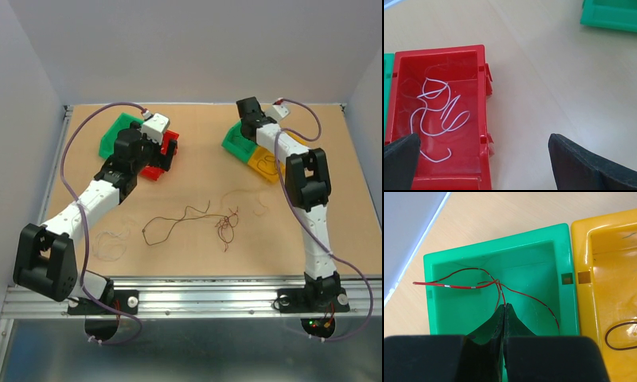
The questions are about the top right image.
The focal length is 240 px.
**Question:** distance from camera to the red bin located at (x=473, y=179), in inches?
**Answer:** about 10.8 in

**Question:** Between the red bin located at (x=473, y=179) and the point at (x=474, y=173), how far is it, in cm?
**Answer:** about 4.1 cm

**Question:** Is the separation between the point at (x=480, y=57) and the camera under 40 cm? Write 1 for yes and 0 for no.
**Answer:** 1

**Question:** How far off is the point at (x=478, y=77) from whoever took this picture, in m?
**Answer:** about 0.288 m

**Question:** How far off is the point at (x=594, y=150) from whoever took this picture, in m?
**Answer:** about 0.326 m

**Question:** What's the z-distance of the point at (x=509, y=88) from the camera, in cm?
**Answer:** about 36.6 cm

